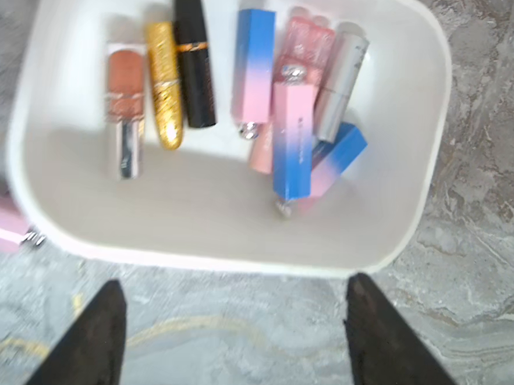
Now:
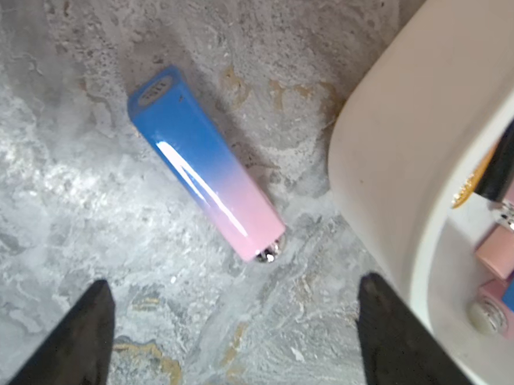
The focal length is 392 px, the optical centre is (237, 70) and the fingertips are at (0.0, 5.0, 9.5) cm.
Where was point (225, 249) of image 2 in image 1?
[21, 253]
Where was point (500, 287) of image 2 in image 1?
[270, 181]
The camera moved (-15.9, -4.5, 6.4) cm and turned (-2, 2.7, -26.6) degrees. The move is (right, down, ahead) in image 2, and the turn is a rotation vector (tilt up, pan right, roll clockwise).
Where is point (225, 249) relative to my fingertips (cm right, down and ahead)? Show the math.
Match in image 1: (21, 253)
Lens distortion: small
Without the rotation = (21, 253) rotated by (2, -2.7, 26.6) degrees = (-59, 121)
Parallax in x = -59 − 225 = -284 px
Pixels from centre = -59 − 237 = -296 px
Depth = (focal length × move right − pixels from centre × move ahead) / parallax = (392 × (-15.9) − (-296) × 6.4) / (-284) = (-6232.8 − (-1894.4)) / (-284) = -4338.4 / (-284) = 15.3 cm
Right of the camera ≈ -0.4 cm
Down from the camera ≈ 6.6 cm
From the fingertips = (right, down, depth) − fingertips = (-0.4, 6.6, 15.3) − (0.0, 5.0, 9.5) = (-0.4, 1.6, 5.8) cm
Would the fingertips close on that exact spot? no
